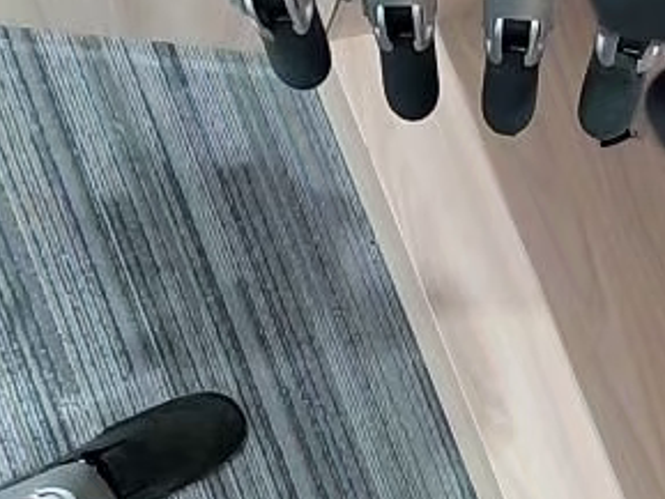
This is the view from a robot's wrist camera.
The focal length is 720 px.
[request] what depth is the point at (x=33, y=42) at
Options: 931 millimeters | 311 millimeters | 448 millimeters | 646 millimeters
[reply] 646 millimeters
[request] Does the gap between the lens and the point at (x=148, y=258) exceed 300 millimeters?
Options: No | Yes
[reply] Yes
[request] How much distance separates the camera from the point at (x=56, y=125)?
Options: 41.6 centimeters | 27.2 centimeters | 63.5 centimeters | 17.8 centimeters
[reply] 63.5 centimeters
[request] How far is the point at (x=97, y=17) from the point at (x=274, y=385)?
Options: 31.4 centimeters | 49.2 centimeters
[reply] 31.4 centimeters
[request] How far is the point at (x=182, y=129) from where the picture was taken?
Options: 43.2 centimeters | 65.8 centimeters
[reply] 65.8 centimeters
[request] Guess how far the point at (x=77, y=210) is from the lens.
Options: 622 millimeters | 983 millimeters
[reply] 622 millimeters
